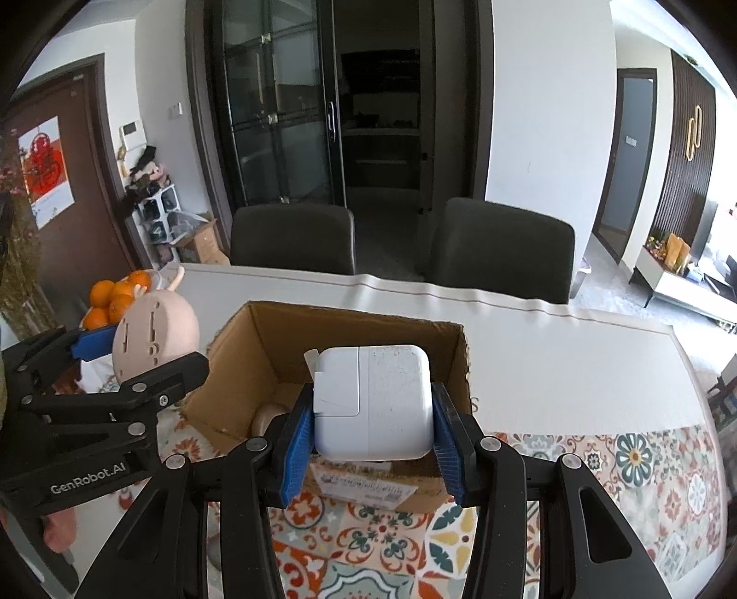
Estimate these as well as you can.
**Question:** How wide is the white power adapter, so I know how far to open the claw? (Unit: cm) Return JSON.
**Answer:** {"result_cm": 4.2}

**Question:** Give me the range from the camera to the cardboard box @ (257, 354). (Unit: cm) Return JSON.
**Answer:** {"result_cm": 32.7}

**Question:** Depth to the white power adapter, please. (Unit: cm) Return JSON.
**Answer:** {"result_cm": 10.0}

